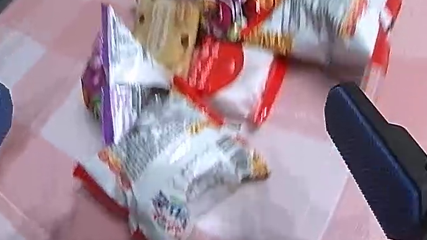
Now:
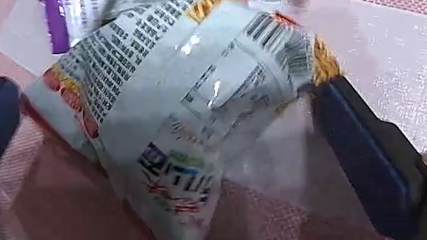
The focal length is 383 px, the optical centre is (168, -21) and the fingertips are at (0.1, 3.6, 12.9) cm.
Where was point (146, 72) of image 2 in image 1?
[162, 157]
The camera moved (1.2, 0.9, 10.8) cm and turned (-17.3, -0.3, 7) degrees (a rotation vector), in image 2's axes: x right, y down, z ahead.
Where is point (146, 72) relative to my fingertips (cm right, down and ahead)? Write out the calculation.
Same point in image 1: (162, 157)
Lens distortion: too large to triangulate
Depth ≈ 10.1 cm
Right of the camera = (x − centre x) × depth / focal length = (146 − 168) × 10.1 / 383 = -0.6 cm
Down from the camera = (y − centre y) × depth / focal length = (72 − (-21)) × 10.1 / 383 = 2.5 cm
From the fingertips = (right, down, depth) − fingertips = (-0.6, 2.5, 10.1) − (0.1, 3.6, 12.9) = (-0.7, -1.1, -2.8) cm
Between the fingers? no
